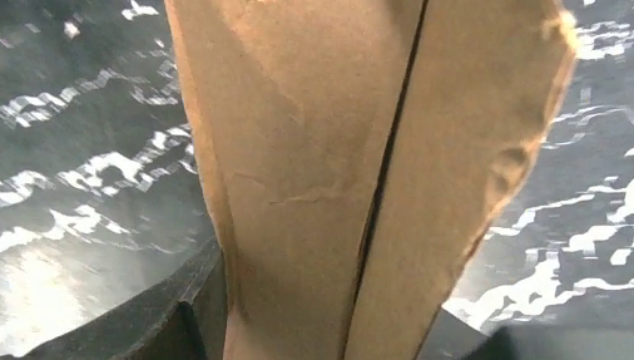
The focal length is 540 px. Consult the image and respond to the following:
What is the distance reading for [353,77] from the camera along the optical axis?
85 millimetres

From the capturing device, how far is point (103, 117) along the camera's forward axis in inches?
10.56

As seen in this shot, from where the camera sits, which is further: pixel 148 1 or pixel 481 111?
pixel 148 1

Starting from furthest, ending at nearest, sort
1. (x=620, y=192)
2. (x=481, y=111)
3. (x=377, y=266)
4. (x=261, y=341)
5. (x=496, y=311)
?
1. (x=620, y=192)
2. (x=496, y=311)
3. (x=261, y=341)
4. (x=377, y=266)
5. (x=481, y=111)

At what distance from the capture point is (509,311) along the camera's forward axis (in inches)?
12.09

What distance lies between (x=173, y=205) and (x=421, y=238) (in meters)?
0.214

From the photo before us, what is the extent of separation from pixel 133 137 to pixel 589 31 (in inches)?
11.43

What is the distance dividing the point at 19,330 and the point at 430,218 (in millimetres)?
238

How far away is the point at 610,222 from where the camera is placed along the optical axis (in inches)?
13.13

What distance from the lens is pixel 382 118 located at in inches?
3.38

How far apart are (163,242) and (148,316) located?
185mm

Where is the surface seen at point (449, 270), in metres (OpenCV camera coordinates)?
(0.016, 0.011, 0.067)

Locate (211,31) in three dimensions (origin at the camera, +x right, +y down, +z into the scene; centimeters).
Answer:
(-1.8, -2.4, 9.0)

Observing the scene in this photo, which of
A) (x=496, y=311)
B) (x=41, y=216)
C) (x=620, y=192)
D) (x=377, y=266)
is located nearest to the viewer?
(x=377, y=266)

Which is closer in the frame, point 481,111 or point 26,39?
point 481,111

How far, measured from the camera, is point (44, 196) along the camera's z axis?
10.09 inches

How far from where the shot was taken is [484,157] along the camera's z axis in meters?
0.061

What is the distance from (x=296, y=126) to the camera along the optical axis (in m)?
0.092

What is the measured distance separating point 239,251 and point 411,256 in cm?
4.7

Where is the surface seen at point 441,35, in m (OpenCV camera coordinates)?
(0.016, -0.018, 0.069)

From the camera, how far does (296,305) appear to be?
11.3cm

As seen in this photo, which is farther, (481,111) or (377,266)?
(377,266)
